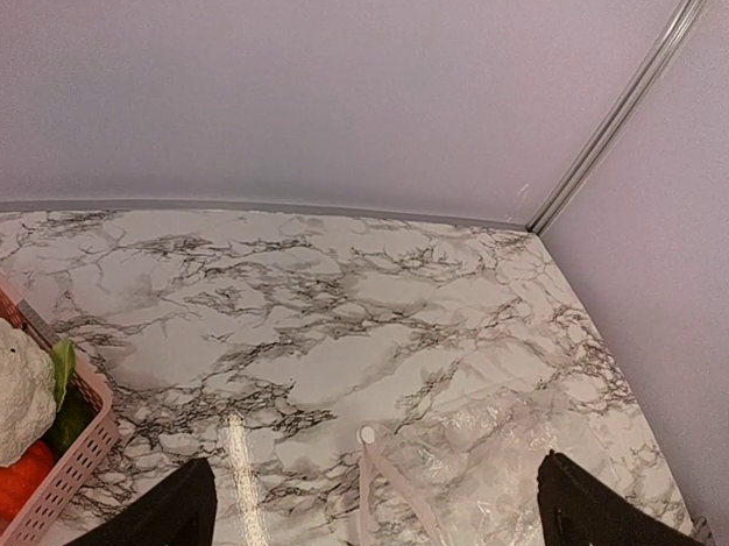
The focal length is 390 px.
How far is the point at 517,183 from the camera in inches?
28.82

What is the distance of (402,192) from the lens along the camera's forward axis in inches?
26.47

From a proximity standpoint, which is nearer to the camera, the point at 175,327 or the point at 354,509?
the point at 354,509

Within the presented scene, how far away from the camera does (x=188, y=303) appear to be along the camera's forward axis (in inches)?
16.81

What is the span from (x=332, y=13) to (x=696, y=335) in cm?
75.5

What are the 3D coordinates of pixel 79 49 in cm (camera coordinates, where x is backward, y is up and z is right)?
(-33.1, 26.6, -33.9)

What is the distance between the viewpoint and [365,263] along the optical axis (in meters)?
0.57

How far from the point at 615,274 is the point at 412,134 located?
0.49 metres

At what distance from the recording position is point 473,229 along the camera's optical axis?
0.73m

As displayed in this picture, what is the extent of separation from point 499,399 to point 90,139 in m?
0.65

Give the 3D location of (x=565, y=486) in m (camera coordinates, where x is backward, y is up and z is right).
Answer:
(-0.076, -0.051, 0.048)

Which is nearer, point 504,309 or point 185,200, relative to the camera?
point 185,200

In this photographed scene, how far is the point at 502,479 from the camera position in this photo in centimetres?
40.5

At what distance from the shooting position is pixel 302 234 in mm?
568

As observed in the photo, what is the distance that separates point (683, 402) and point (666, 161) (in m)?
0.44

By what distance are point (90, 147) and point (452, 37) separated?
0.52 m

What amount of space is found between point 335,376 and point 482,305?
11.02 inches

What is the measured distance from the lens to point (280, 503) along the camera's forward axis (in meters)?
0.32

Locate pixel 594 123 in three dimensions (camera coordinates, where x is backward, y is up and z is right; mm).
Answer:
(-658, 301, 459)

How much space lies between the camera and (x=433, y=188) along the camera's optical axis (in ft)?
2.24

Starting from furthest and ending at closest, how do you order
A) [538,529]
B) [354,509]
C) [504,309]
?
1. [504,309]
2. [538,529]
3. [354,509]

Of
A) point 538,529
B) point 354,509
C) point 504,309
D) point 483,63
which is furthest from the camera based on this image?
point 504,309

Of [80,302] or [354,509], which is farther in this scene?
[80,302]
